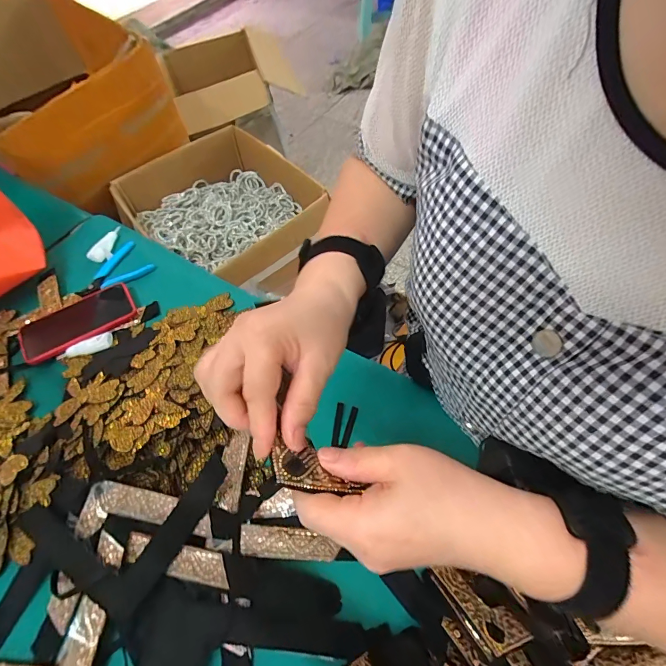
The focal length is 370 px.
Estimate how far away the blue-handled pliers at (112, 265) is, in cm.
63.6
